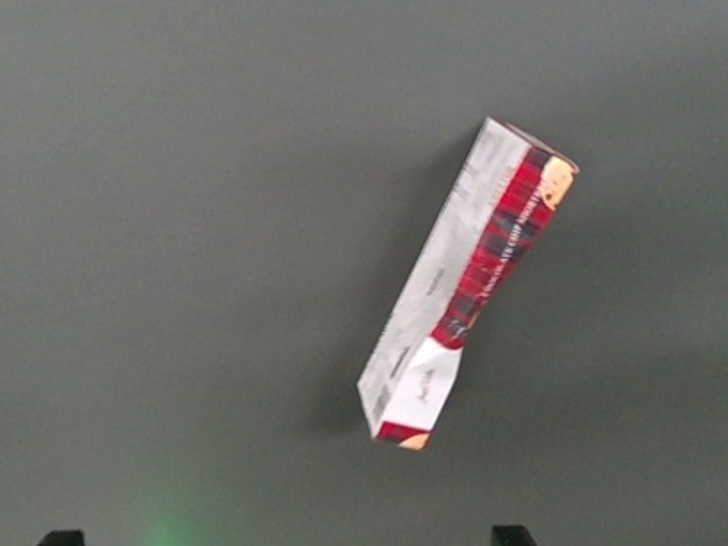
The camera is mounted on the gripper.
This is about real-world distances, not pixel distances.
range pixel (x=25, y=104) to pixel (x=391, y=300): 29.0 cm
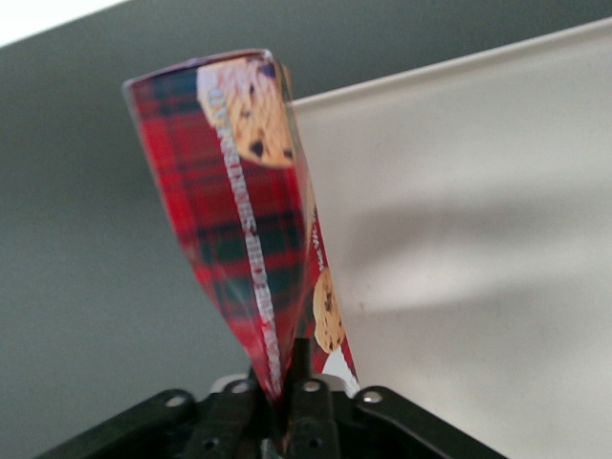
range pixel (x=89, y=179) to pixel (x=570, y=413): 36.0 cm
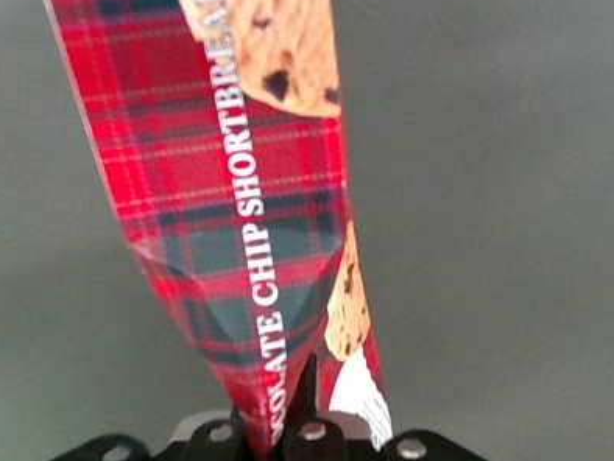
range pixel (x=455, y=411) to pixel (x=130, y=198): 27.9 cm
